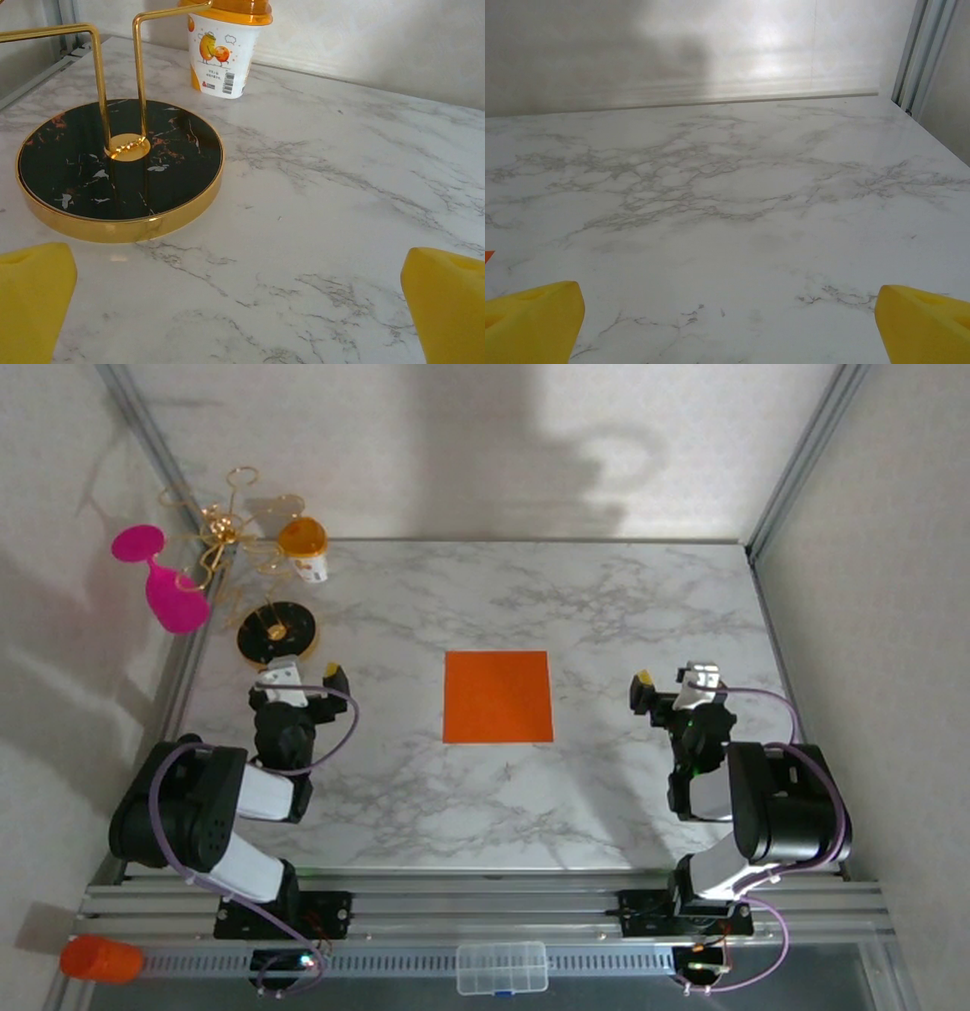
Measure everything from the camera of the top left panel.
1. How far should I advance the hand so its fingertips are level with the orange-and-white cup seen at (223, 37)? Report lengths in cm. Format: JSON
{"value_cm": 27.7}
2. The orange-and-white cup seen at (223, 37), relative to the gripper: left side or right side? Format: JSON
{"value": "left"}
